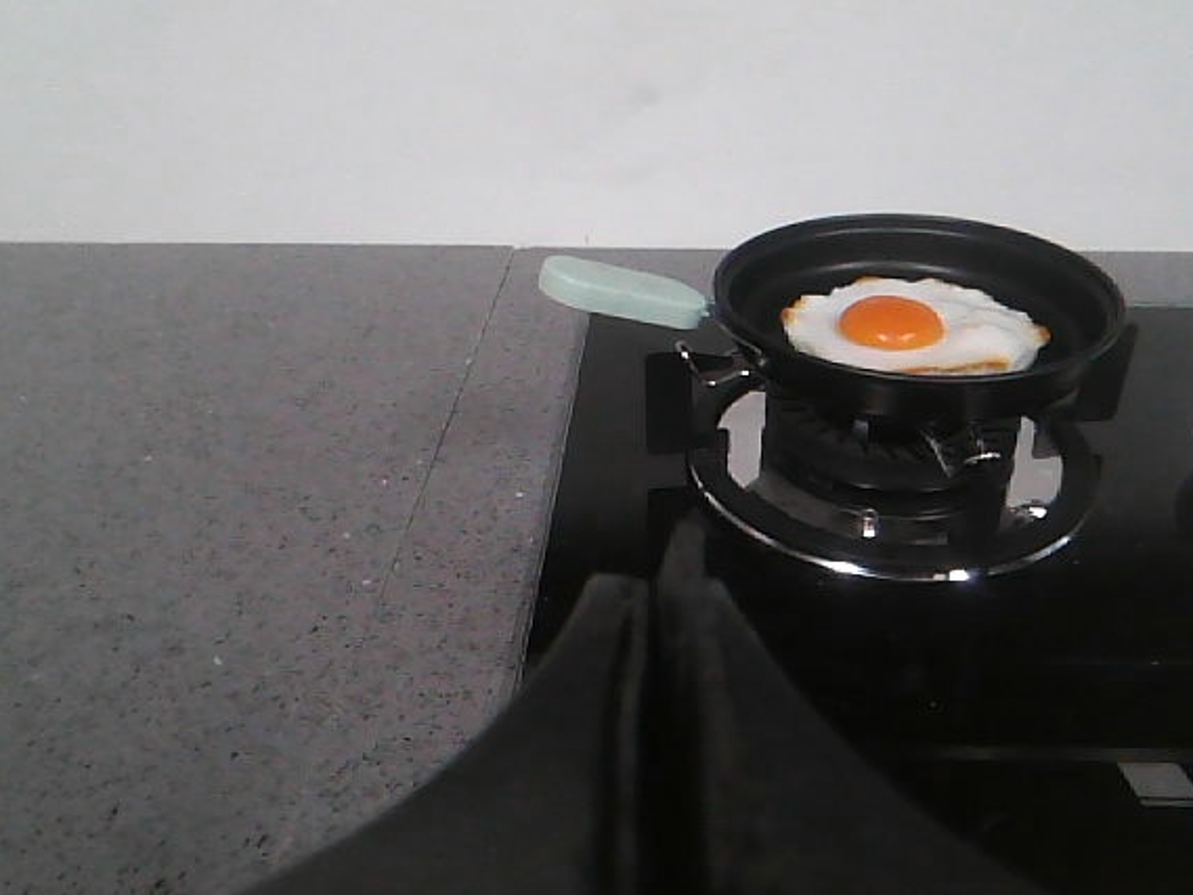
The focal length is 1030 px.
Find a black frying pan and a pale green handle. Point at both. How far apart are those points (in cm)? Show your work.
Black frying pan: pixel (917, 397), depth ≈ 36.5 cm
Pale green handle: pixel (619, 290), depth ≈ 36.8 cm
Difference in the image plane ≈ 11.2 cm
Depth difference = 36.8 - 36.5 = 0.3 cm
Total distance = √(difference in the image plane² + depth difference²) = √(11.2² + 0.3²) = 11.2 cm
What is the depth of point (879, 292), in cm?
45.8
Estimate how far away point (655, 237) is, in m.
0.71
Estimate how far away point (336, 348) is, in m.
0.57
